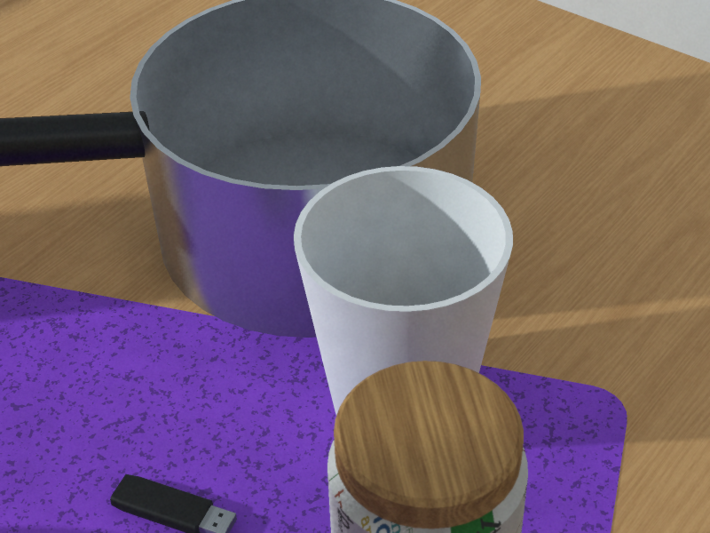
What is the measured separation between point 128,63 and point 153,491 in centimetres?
34.5

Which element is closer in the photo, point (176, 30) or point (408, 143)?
point (176, 30)

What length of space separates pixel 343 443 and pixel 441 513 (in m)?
0.040

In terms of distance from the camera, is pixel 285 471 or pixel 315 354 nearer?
pixel 285 471

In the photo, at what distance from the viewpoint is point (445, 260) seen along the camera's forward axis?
0.568 metres

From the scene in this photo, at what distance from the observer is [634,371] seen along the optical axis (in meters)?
0.599

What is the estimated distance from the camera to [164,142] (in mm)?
667

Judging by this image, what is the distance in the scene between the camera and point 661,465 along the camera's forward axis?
0.558 m

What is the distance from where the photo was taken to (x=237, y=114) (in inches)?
27.99

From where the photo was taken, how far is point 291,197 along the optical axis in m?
0.556

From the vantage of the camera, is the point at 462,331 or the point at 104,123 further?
the point at 104,123

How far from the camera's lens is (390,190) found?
0.553 m

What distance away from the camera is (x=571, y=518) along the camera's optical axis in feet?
1.763

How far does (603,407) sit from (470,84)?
0.560 feet

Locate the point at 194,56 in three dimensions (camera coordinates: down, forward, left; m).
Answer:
(-0.111, 0.669, 0.085)

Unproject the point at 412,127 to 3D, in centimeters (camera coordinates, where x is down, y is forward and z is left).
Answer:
(-7.8, 70.7, -3.2)

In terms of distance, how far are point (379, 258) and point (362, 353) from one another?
0.238 ft
